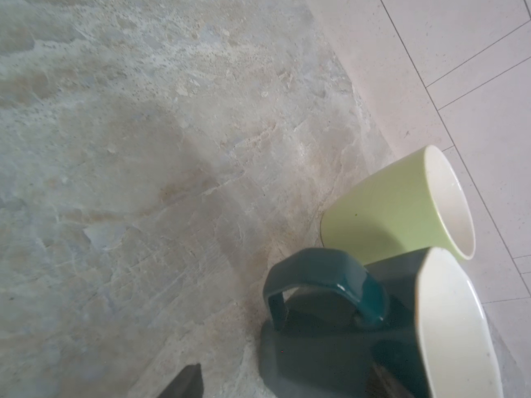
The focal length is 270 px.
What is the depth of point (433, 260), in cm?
11.5
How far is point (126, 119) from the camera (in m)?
0.163
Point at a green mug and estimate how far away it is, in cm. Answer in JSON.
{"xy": [402, 212], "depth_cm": 18.9}
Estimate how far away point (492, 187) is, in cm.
45.6
